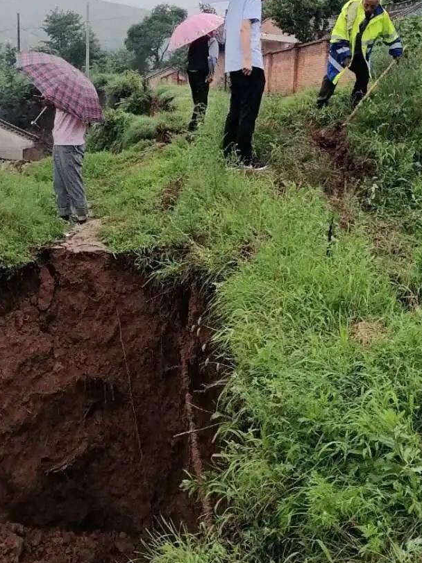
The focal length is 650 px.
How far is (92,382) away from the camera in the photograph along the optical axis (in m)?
4.79

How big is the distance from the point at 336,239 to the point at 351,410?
5.46 feet

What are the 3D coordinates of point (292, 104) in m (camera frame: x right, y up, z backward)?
(0.92, 1.99, -7.08)

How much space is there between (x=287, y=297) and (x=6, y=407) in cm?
231

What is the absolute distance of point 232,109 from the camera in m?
5.58

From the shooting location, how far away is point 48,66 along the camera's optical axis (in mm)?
5544

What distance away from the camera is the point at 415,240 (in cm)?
437

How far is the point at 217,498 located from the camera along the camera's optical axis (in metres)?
3.35

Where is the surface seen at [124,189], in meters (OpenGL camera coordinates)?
(-0.84, 0.91, -6.32)

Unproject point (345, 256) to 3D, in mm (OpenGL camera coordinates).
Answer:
(811, 153, -3880)

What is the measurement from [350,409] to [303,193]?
8.49ft

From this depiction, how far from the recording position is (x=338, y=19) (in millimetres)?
5991

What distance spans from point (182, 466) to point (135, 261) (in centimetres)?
146

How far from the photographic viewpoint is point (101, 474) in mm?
4805

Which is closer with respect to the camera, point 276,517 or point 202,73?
point 276,517

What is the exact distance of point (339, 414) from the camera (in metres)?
2.76

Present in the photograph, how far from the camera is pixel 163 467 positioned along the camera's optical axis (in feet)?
15.0

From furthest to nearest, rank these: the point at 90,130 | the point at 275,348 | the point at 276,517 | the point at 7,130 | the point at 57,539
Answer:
1. the point at 7,130
2. the point at 90,130
3. the point at 57,539
4. the point at 275,348
5. the point at 276,517

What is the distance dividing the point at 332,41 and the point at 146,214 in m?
2.65

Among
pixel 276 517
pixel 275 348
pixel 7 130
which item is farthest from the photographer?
pixel 7 130

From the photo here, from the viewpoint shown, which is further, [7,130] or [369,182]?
[7,130]

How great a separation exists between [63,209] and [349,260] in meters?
2.85

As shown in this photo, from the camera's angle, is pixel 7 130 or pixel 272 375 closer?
pixel 272 375
